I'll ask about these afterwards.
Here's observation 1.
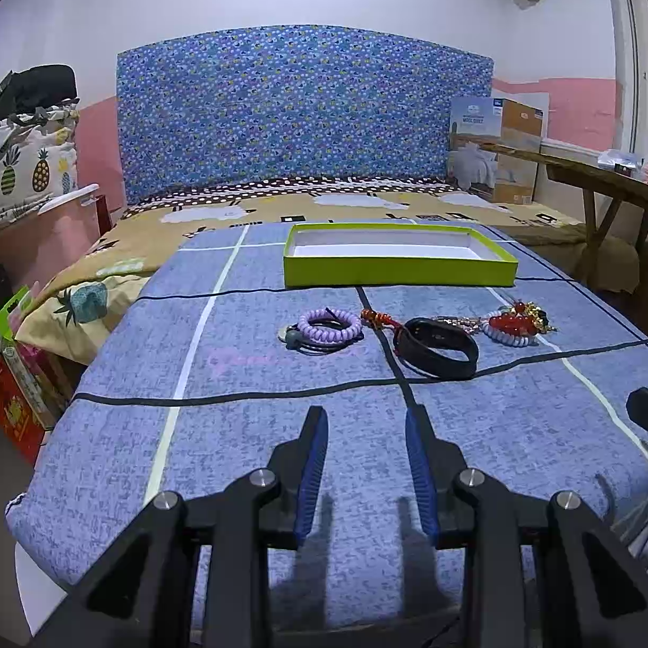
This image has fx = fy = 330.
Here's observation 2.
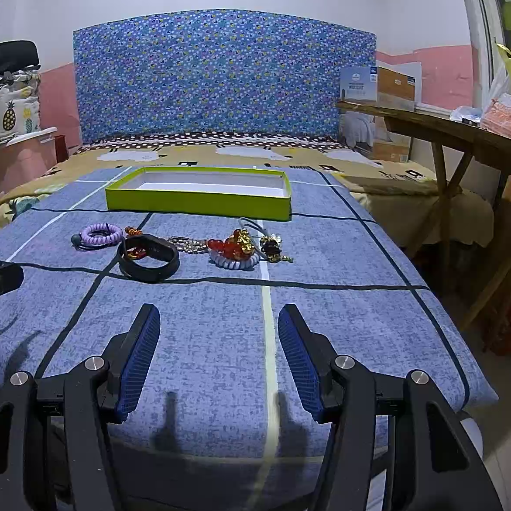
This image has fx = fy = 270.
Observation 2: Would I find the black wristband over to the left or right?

left

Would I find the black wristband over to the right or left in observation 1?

right

